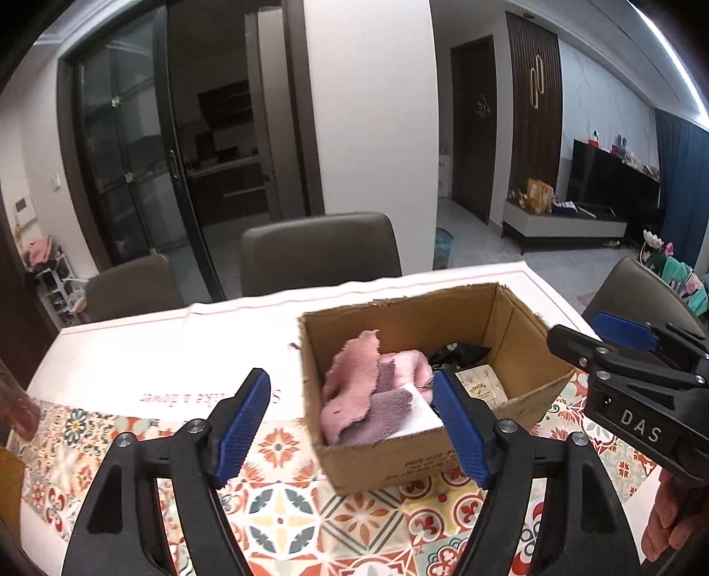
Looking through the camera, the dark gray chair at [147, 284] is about 22.1in away.
